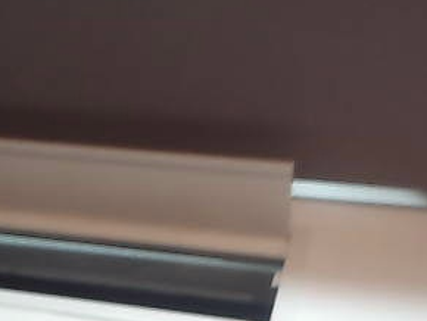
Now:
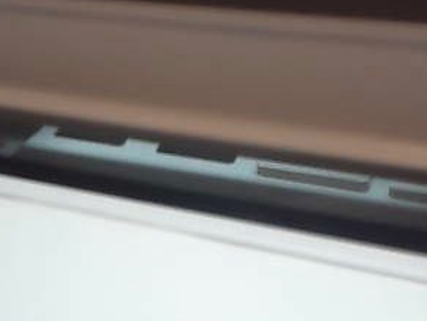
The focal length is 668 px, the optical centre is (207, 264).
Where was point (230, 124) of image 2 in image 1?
[79, 223]
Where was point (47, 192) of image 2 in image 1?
out of view
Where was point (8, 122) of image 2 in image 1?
out of view
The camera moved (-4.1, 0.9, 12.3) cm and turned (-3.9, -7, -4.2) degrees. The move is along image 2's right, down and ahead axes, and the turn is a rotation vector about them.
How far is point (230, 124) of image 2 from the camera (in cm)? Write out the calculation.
In image 1: (79, 223)
Lens distortion: small
Corrected for the turn = (79, 223) rotated by (3.9, 7, 4.2) degrees = (166, 172)
Parallax in x = 166 − 230 = -64 px
Pixels from centre = 166 − 207 = -41 px
Depth = (focal length × move right − pixels from centre × move ahead) / parallax = (668 × (-4.1) − (-41) × 12.3) / (-64) = (-2738.8 − (-504.3)) / (-64) = -2234.5 / (-64) = 34.9 cm
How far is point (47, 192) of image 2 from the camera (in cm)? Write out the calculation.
In image 1: out of view, so can't triangulate
Depth by eye ≈ 31.8 cm
